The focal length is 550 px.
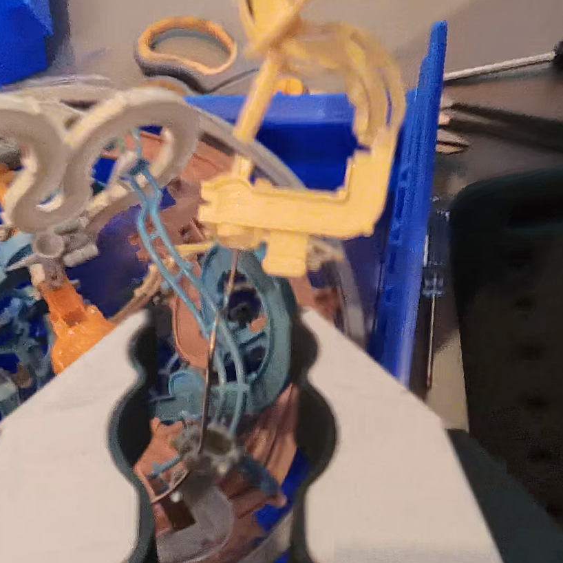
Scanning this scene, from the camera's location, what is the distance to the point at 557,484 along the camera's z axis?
22.0cm

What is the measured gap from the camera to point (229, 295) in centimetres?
18.5

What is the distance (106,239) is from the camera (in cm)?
20.5

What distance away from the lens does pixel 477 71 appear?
1.028 feet

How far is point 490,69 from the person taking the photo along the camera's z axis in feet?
1.02

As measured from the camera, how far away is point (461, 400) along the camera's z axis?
10.03 inches

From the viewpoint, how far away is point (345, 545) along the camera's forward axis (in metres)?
0.07

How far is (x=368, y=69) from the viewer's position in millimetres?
145
